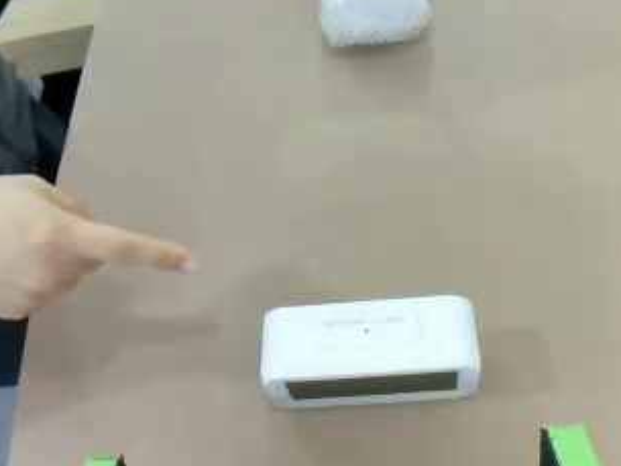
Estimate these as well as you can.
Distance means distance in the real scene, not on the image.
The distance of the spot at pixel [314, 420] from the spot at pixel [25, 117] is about five hundred seventeen millimetres.
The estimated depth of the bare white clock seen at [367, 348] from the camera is four hundred forty millimetres.
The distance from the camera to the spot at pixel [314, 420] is four hundred ninety-eight millimetres.
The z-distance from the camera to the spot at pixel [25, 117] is seven hundred ninety-nine millimetres.
